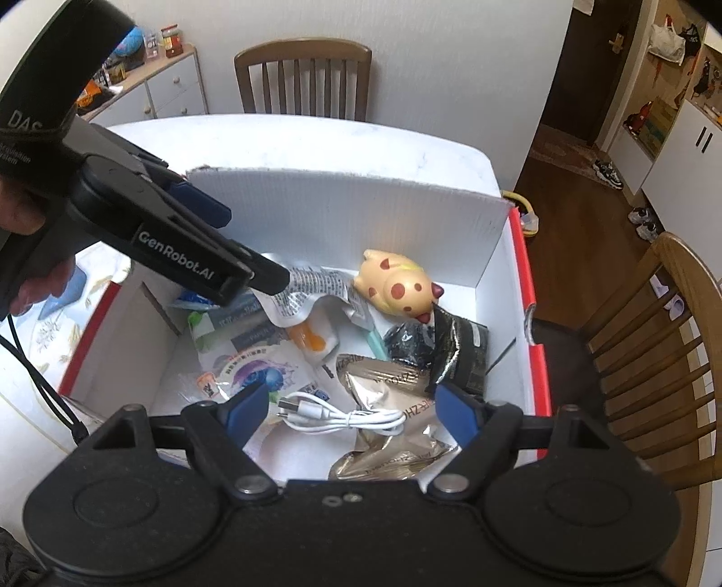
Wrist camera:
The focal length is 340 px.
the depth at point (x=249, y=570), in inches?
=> It's 1.4in away.
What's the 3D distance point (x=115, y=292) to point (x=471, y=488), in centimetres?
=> Straight line: 22.8cm.
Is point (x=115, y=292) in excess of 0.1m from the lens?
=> Yes
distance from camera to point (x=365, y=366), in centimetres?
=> The depth is 22.4cm.
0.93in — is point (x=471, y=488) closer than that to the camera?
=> No
